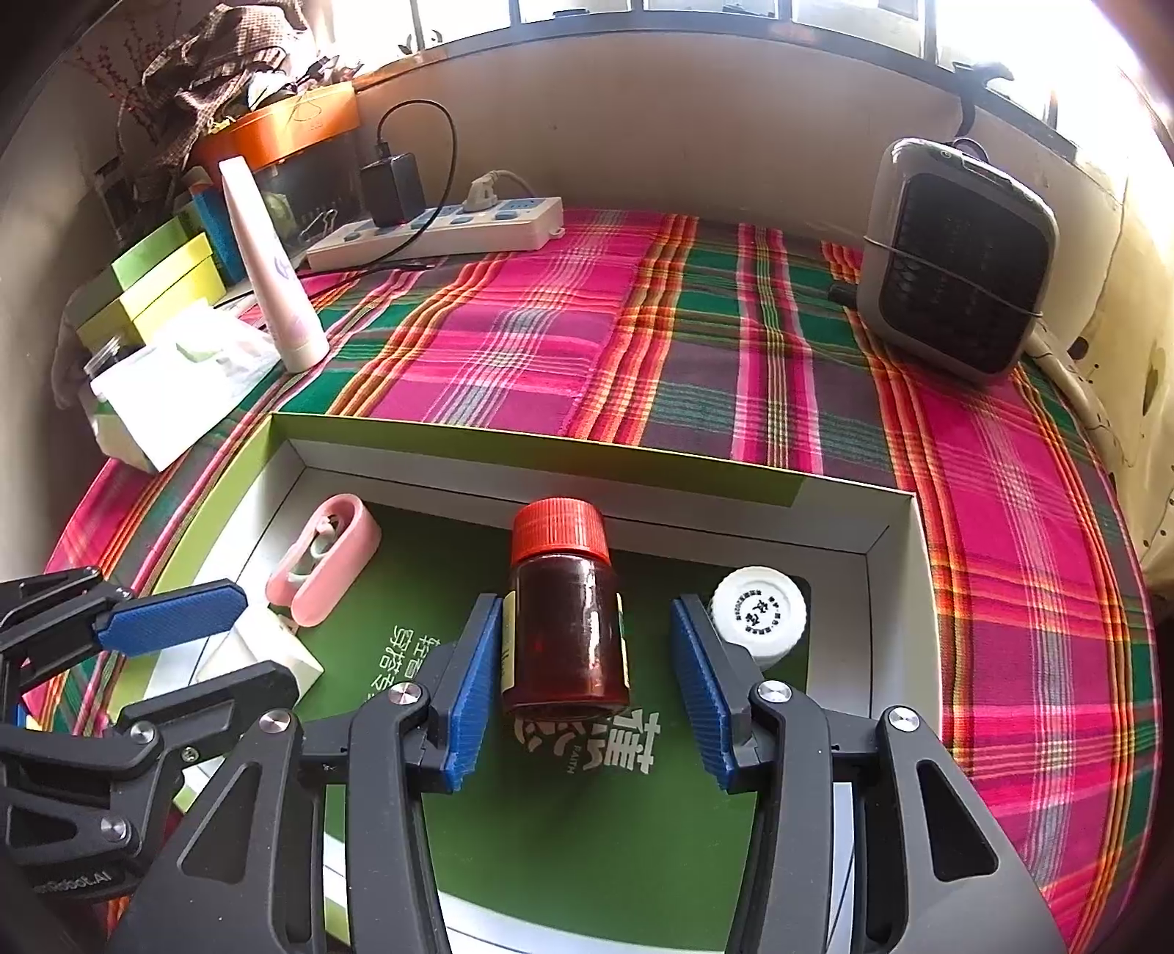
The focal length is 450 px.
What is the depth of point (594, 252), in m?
0.301
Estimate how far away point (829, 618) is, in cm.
12.4
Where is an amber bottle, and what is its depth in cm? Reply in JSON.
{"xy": [566, 632], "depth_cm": 9.8}
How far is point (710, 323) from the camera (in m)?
0.231
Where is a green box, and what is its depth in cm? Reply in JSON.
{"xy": [470, 448], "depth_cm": 14.2}
